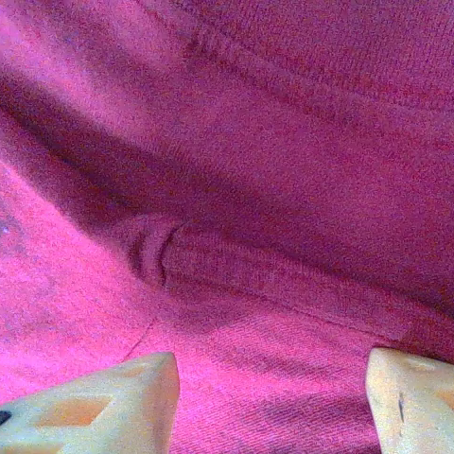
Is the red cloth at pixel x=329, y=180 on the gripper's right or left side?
Right

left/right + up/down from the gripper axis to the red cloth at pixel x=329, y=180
Right by 1.3 centimeters and up by 4.5 centimeters

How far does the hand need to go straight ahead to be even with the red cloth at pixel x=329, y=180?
1.4 centimeters

